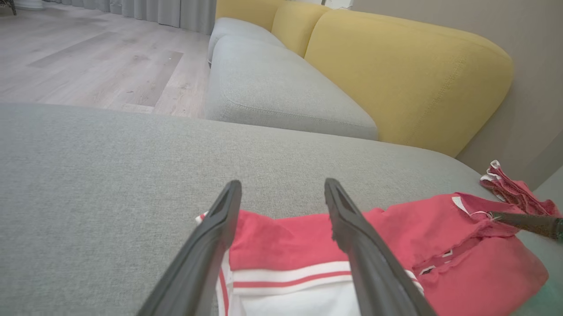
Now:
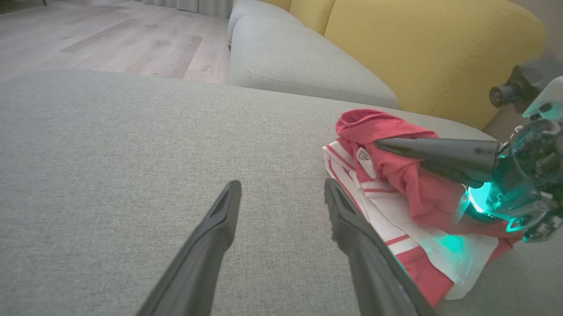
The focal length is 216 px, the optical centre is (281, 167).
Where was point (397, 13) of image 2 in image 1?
[374, 41]
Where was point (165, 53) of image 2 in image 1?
[142, 70]
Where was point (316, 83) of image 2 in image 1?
[296, 112]
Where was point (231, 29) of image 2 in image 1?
[211, 49]
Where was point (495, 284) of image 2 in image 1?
out of view
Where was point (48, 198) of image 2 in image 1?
out of view
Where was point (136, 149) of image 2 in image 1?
[78, 222]
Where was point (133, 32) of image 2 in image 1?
[109, 46]
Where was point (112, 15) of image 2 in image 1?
[88, 28]
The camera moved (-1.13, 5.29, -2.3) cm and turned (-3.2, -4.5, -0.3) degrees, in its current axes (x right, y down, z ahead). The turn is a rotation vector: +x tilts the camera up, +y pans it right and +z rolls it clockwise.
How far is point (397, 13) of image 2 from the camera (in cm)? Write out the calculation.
In image 1: (374, 41)
Lens distortion: too large to triangulate
Depth ≈ 83.9 cm
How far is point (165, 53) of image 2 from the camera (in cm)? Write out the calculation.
In image 1: (142, 70)
Lens distortion: small
Without the rotation = (142, 70) rotated by (3.2, 4.5, 0.3) degrees = (162, 59)
Disparity in y = 59 − 53 = 6 px, too small to triangulate
Depth ≈ 149.9 cm
